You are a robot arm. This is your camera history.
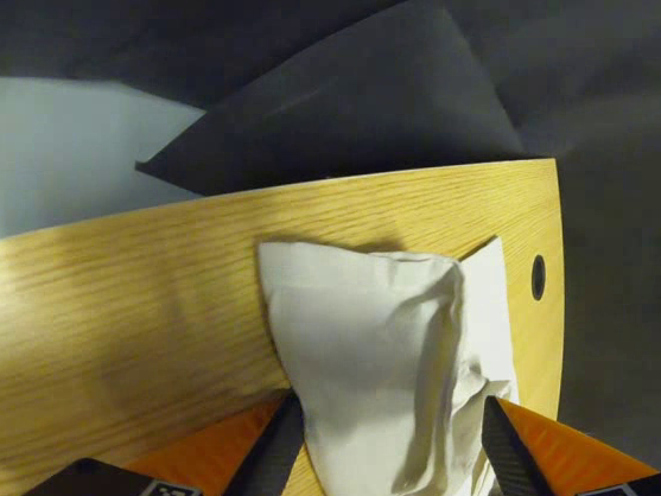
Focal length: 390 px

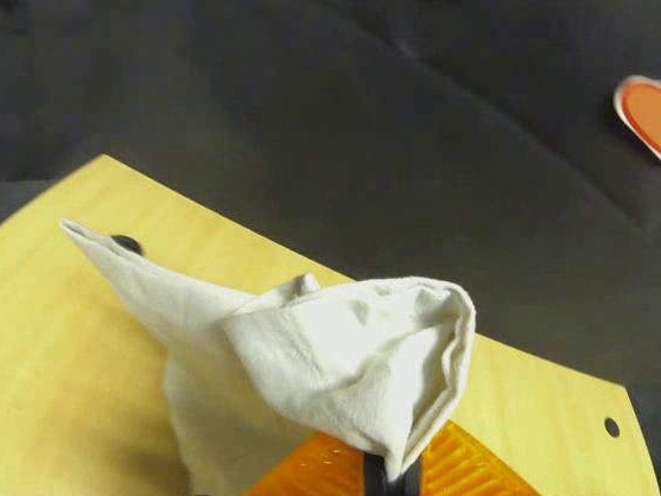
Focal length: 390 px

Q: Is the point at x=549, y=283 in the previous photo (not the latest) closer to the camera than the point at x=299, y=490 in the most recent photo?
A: No.
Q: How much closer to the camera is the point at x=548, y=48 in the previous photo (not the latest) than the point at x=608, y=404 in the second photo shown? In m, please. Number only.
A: 0.204
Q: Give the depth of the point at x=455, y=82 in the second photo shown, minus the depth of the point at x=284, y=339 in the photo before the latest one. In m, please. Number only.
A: 0.132
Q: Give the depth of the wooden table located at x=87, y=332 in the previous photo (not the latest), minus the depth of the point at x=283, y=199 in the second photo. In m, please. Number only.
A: -0.317
